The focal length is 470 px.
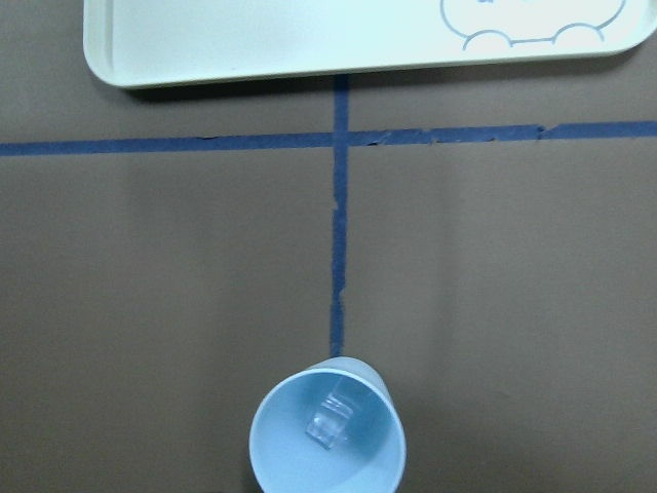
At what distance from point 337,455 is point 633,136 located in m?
0.267

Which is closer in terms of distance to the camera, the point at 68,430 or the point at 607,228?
the point at 607,228

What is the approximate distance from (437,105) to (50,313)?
0.311 m

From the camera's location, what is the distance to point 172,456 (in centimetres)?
33.0

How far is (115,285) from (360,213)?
0.600 feet

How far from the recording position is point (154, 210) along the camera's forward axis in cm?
33.7

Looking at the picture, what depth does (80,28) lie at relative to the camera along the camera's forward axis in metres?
0.350

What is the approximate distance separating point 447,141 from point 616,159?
10.3cm

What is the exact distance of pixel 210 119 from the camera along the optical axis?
0.332 meters

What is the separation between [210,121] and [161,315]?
141 millimetres

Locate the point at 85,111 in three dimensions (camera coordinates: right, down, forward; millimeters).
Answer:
(-179, -98, 347)

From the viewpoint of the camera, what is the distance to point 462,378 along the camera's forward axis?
0.991ft

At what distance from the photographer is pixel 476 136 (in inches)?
11.99

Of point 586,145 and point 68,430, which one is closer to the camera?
point 586,145

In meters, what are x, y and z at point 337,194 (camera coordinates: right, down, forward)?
(0.005, -0.034, 0.317)

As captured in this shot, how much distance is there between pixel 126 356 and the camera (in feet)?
1.106

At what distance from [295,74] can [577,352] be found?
0.253 m

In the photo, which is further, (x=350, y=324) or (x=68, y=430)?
(x=68, y=430)

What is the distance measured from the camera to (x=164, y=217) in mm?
336

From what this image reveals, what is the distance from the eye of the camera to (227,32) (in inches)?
13.00

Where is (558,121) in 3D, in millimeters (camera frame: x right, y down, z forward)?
(144, -77, 297)
